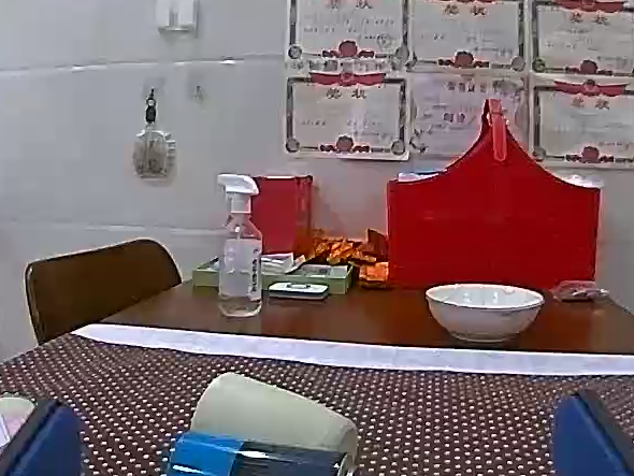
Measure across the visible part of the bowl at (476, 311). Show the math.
True size ≈ 14.5 cm
Edges: (432, 313), (536, 313)
Size in the image = 536 - 432 = 104 px
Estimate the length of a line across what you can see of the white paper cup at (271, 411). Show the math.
True size ≈ 11.4 cm
Edges: (200, 399), (355, 427)
Size in the image = sqrt((355 - 200)^2 + (427 - 399)^2) = 158 px
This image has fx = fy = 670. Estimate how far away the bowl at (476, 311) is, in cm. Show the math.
Depth = focal length * true size / size in the image = 670 * 14.5 / 104 = 93.4 cm
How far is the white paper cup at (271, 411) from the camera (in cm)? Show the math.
Depth = focal length * true size / size in the image = 670 * 11.4 / 158 = 48.3 cm
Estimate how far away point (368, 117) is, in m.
1.47
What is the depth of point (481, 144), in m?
1.23
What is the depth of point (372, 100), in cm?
146.0
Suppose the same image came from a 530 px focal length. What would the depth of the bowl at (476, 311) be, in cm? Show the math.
Depth = focal length * true size / size in the image = 530 * 14.5 / 104 = 73.9 cm
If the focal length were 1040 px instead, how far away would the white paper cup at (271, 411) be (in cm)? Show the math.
Depth = focal length * true size / size in the image = 1040 * 11.4 / 158 = 75.0 cm
